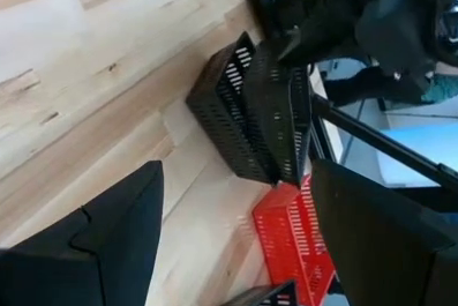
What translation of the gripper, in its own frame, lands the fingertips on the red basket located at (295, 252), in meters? right 0.106 m; down 0.273 m; forward 0.288 m
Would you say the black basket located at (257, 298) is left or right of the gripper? right
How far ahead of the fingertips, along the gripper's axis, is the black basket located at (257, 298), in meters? 0.226 m
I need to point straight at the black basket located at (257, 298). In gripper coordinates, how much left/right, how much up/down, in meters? right 0.050 m; down 0.284 m
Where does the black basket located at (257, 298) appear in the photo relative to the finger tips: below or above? below
